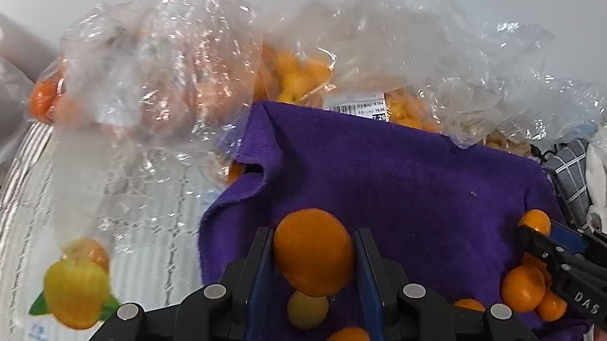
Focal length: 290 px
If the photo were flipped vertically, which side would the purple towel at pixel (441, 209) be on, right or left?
right
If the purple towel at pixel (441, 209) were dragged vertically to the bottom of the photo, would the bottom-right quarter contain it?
yes
